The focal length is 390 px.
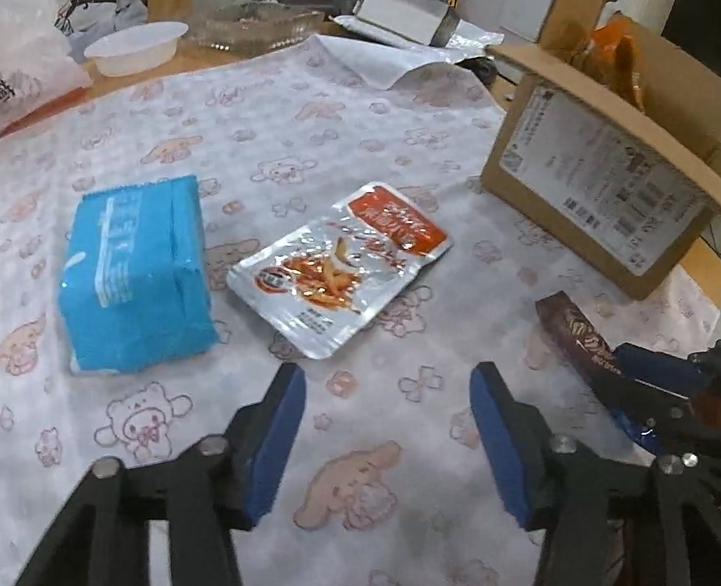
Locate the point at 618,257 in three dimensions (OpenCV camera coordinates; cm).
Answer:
(17.6, -2.2, 21.9)

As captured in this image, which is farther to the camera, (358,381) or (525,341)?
(525,341)

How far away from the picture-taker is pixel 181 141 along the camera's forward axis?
26.6 cm

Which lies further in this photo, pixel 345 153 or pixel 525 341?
pixel 345 153

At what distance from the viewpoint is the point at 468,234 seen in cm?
24.1

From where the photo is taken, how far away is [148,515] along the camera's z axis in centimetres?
6.9

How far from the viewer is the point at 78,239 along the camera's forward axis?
145 mm

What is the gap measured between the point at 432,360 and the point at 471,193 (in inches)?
5.75

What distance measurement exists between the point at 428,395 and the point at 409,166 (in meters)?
0.182

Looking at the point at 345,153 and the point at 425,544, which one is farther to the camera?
the point at 345,153

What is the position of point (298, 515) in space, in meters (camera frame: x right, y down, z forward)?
(-0.025, 0.086, 0.130)

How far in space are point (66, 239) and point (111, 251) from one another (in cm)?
9.0

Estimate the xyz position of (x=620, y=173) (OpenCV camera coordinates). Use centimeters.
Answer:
(15.9, -7.2, 18.9)

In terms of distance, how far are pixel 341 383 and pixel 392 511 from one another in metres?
0.061

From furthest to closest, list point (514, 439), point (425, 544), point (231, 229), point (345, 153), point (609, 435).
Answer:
point (345, 153) → point (231, 229) → point (609, 435) → point (425, 544) → point (514, 439)

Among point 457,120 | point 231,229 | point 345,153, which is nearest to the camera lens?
point 231,229

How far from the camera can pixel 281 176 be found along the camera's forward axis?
0.828ft

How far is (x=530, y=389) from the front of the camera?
177mm

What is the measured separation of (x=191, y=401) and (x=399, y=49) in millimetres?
384

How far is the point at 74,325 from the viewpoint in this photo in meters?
0.131

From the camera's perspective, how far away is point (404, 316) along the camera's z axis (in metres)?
0.195

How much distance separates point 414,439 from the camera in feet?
0.510

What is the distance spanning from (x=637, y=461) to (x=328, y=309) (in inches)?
7.34
